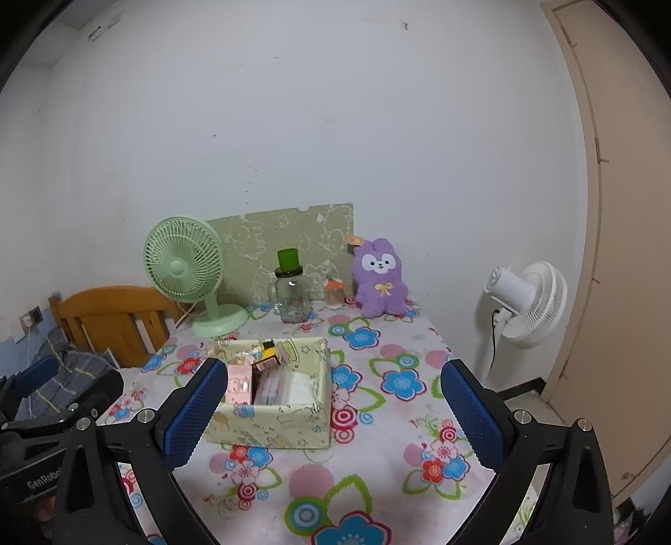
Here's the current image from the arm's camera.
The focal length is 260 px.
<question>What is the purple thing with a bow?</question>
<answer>It is a plush toy.</answer>
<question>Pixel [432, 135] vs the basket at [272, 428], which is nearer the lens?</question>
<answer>basket at [272, 428]</answer>
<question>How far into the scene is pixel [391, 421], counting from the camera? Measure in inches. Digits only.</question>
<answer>14</answer>
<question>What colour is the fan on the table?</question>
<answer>Green</answer>
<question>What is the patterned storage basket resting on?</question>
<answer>The flowered tablecloth</answer>
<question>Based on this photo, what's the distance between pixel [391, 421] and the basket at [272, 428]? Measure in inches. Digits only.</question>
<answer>7</answer>
